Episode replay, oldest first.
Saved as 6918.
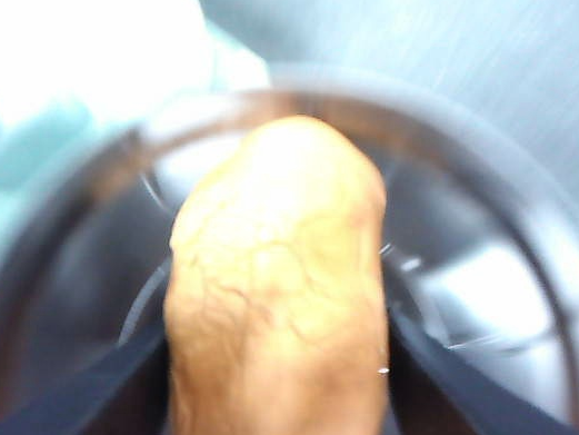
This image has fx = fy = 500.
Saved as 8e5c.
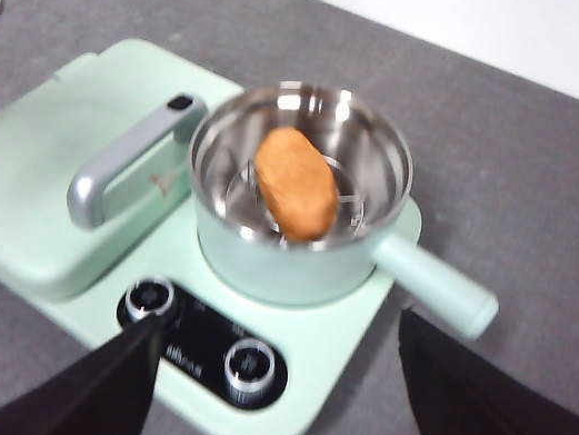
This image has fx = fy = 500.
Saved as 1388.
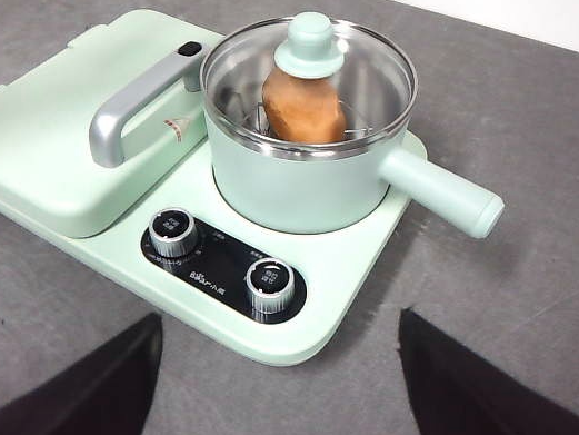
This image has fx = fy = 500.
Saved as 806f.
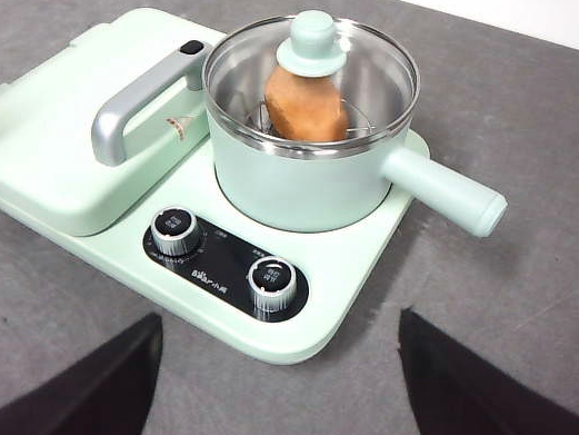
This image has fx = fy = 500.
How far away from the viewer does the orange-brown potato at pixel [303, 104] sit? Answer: ~34.9 centimeters
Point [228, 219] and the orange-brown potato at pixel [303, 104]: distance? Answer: ~10.9 centimeters
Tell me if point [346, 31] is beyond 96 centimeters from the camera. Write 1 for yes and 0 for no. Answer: 0
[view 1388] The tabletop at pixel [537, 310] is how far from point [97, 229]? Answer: ~35.2 centimeters
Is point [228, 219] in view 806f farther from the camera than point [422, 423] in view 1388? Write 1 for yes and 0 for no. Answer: 1
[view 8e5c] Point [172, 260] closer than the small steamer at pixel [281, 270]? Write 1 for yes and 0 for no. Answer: 0
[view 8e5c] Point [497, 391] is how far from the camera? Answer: ~8.5 centimeters
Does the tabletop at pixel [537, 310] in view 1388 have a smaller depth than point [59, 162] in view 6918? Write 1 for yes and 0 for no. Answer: 0
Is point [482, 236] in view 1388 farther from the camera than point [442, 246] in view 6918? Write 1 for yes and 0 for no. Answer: 1
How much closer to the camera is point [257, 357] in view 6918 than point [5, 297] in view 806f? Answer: 31.9 centimeters
